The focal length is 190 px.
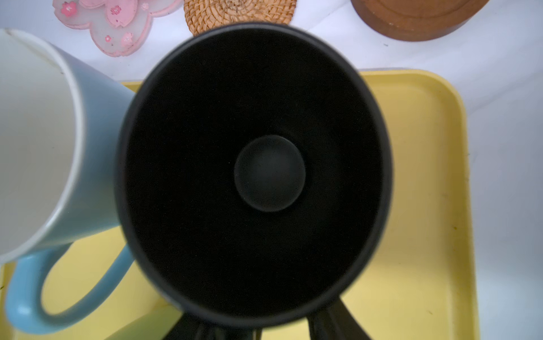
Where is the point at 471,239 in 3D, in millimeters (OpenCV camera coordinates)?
(139, 50, 128)

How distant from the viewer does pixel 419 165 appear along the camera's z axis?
0.475 feet

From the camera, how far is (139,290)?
0.166 metres

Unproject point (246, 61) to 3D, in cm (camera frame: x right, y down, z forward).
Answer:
(-0.7, -3.6, 7.5)

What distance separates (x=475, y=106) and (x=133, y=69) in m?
0.298

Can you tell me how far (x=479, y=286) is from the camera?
0.136 m

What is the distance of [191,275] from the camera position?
0.220ft

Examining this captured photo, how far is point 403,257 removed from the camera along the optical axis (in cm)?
14.1

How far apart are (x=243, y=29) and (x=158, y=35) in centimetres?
17.4

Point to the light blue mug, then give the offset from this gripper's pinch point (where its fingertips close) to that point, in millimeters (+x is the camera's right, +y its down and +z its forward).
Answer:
(97, 177), offset (-61, -45, -24)

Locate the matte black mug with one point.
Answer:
[252,177]

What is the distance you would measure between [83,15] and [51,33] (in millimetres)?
43

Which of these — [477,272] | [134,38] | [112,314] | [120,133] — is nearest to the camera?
[120,133]

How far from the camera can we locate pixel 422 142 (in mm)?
146

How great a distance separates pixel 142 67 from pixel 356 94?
8.15 inches

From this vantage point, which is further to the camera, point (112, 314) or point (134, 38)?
point (134, 38)

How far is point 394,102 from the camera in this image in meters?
0.151

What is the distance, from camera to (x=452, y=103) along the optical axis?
137 millimetres

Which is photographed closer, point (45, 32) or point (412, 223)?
point (412, 223)
